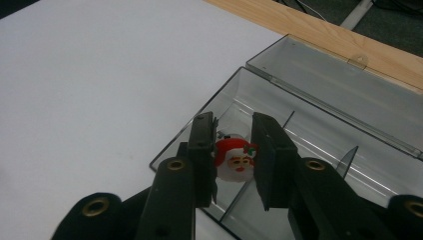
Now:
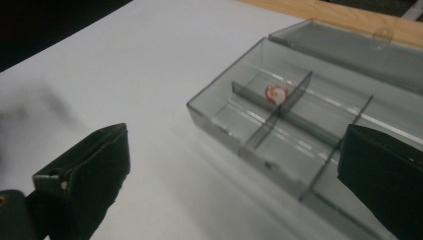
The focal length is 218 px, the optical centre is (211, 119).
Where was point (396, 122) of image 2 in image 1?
[378, 172]
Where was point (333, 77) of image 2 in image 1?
[317, 119]
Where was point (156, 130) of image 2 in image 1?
[109, 181]
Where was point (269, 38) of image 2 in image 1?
[247, 67]
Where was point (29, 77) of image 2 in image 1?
out of view
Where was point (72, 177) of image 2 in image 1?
on the gripper
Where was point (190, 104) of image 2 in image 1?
[153, 165]
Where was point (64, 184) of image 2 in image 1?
on the gripper
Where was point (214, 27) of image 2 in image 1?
[178, 34]
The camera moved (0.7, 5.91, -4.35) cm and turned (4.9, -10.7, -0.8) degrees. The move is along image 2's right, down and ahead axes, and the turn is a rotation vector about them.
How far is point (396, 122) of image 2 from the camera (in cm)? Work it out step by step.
Same point in image 1: (378, 172)
Lens distortion: small
With the camera's turn undone = (378, 172) rotated by (-4.9, 10.7, 0.8) degrees = (460, 208)
Disparity in y = 208 − 122 = 86 px
Pixels from centre = 208 − 119 = 89 px
Depth = (focal length × move down − pixels from centre × move ahead) / disparity = (218 × 5.91 − 89 × (-4.35)) / 86 = (1288.38 − (-387.15)) / 86 = 1675.53 / 86 = 19.5 cm
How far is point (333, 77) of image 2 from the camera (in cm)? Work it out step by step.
Same point in image 1: (317, 119)
Lens distortion: small
With the camera's turn undone = (317, 119) rotated by (-4.9, 10.7, 0.8) degrees = (374, 141)
Disparity in y = 141 − 77 = 64 px
Pixels from centre = 141 − 119 = 22 px
Depth = (focal length × move down − pixels from centre × move ahead) / disparity = (218 × 5.91 − 22 × (-4.35)) / 64 = (1288.38 − (-95.7)) / 64 = 1384.08 / 64 = 21.6 cm
